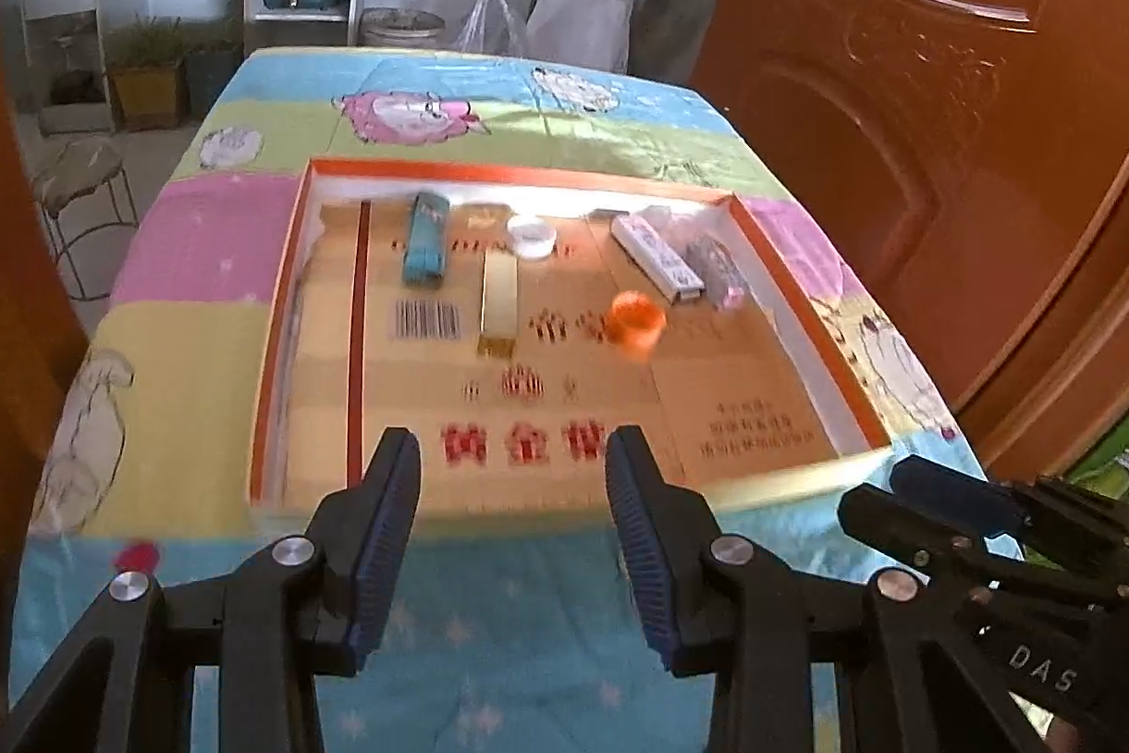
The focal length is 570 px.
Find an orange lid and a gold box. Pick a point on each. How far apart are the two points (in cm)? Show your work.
Orange lid: pixel (634, 321), depth ≈ 30.3 cm
Gold box: pixel (497, 301), depth ≈ 27.9 cm
Offset across the image ≈ 7.4 cm
Depth offset = 30.3 - 27.9 = 2.4 cm
Total distance = √(offset across the image² + depth offset²) = √(7.4² + 2.4²) = 7.8 cm
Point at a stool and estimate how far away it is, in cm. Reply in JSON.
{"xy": [84, 176], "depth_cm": 90.3}
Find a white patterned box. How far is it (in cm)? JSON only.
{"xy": [657, 255], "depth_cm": 34.7}
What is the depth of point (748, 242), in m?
0.376
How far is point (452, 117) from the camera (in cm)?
47.3
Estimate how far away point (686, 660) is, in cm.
6.5
